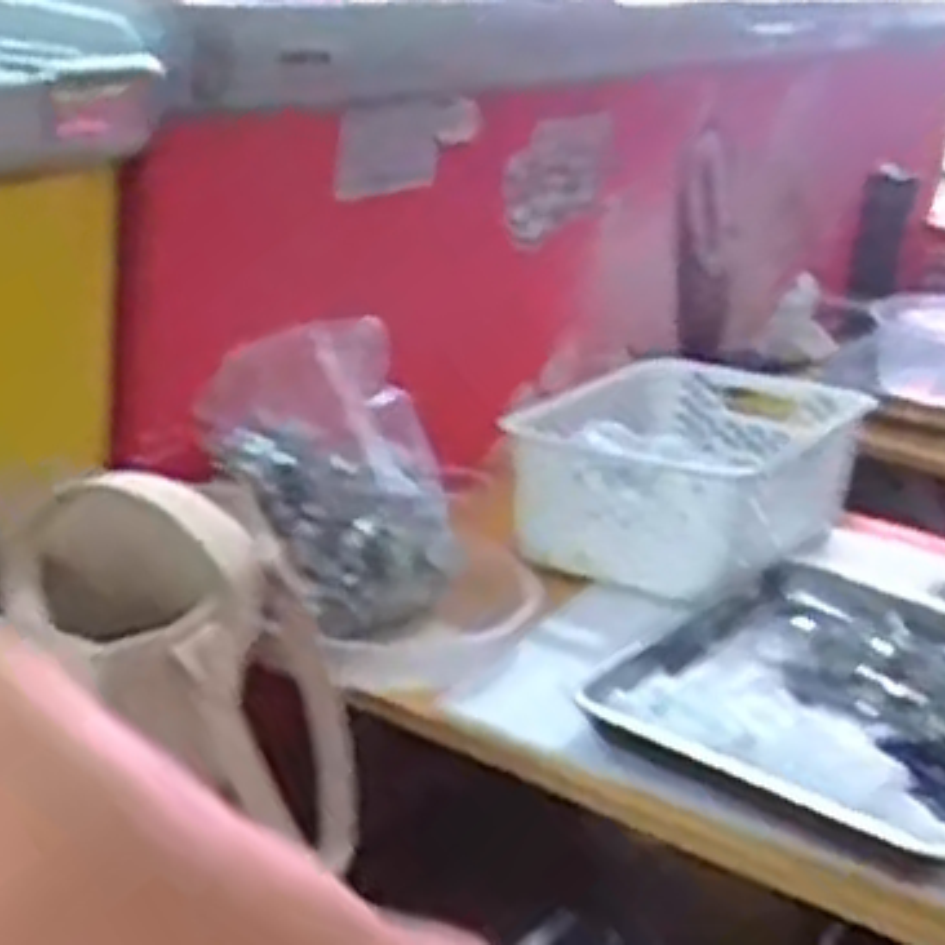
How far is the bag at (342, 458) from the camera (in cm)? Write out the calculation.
Opposite edges: (272, 333), (391, 633)
True size ≈ 22.8 cm
Size in the image = √((391 − 272)² + (633 − 333)²) = 323 px
Focal length ≈ 1610 px
Distance = focal length × true size ÷ size in the image = 1610 × 22.8 ÷ 323 = 113.6 cm
